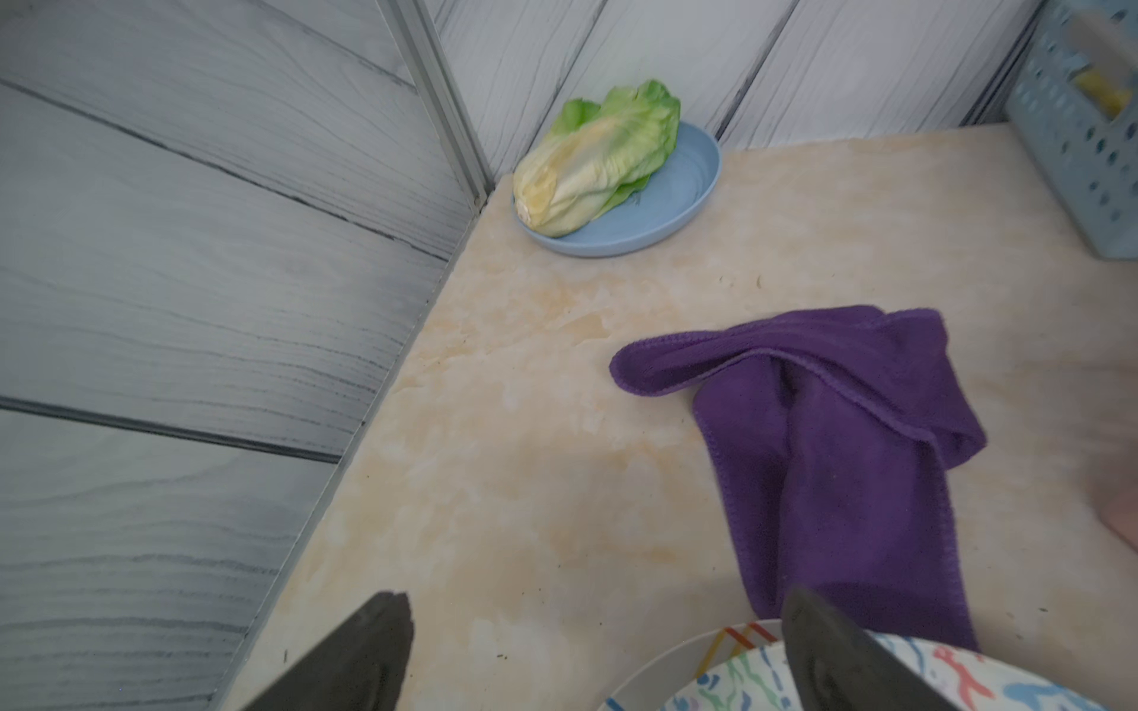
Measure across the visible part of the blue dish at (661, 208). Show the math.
Actual span ≈ 17.1 cm
Edge pixels: (548, 248), (721, 154)
Span in the image = √((721 - 548)² + (248 - 154)²) = 197 px
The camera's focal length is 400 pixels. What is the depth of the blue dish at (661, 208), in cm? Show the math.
Depth = focal length · actual span / span in the image = 400 · 17.1 / 197 = 34.7 cm
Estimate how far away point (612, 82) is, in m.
0.36
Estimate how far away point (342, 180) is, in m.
0.34
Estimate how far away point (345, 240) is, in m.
0.34
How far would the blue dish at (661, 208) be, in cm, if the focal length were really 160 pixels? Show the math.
Depth = focal length · actual span / span in the image = 160 · 17.1 / 197 = 13.9 cm
